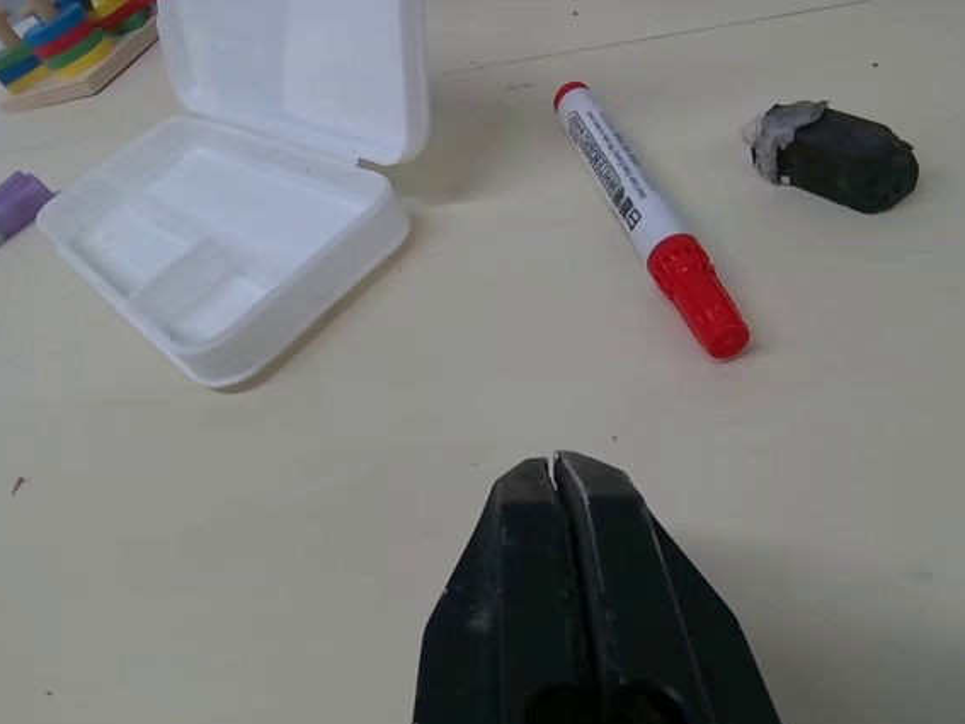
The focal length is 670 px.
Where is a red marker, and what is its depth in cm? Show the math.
Position in the image: (673, 254)
Edge pixels: (628, 235), (671, 206)
Size in the image = √((671 - 628)² + (235 - 206)²) = 52 px
Real size ≈ 1.2 cm
Depth = focal length × real size / size in the image = 670 × 1.2 / 52 = 15.5 cm
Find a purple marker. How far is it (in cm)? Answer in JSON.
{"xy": [7, 212], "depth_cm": 32.7}
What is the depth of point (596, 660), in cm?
6.1
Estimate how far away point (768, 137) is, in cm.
17.9
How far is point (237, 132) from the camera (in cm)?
28.6
